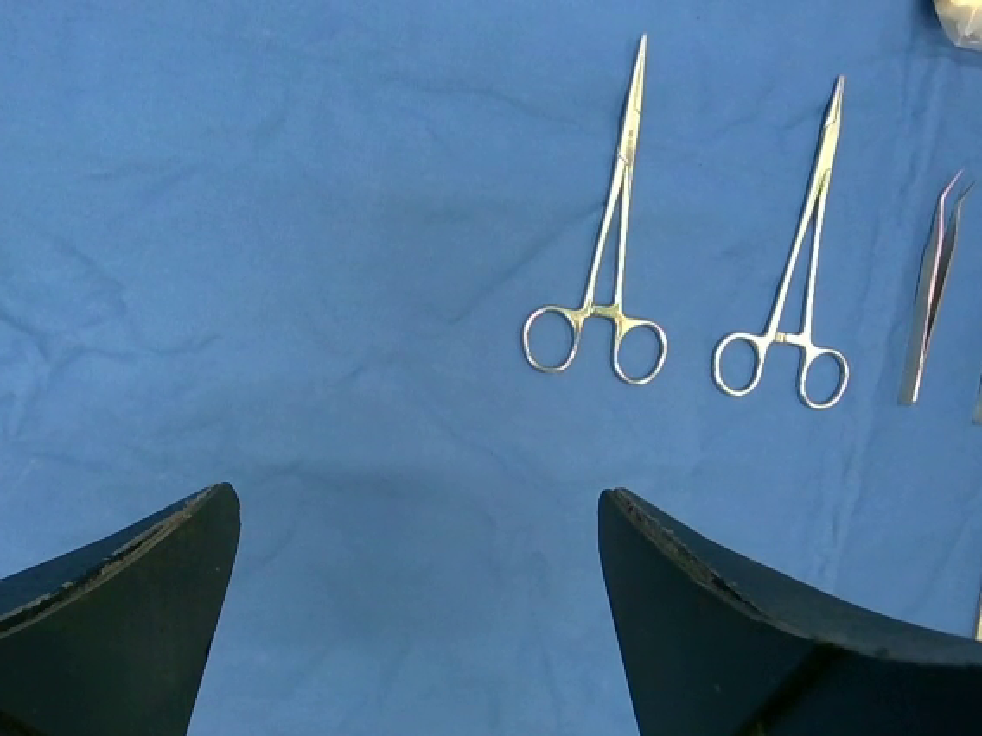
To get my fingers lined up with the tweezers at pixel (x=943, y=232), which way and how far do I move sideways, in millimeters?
259 mm right
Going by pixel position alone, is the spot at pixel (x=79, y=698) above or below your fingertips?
below
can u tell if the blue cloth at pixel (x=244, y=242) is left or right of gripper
left
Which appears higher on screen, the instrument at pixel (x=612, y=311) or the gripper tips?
the instrument at pixel (x=612, y=311)
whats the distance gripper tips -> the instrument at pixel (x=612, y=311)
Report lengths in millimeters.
201 mm
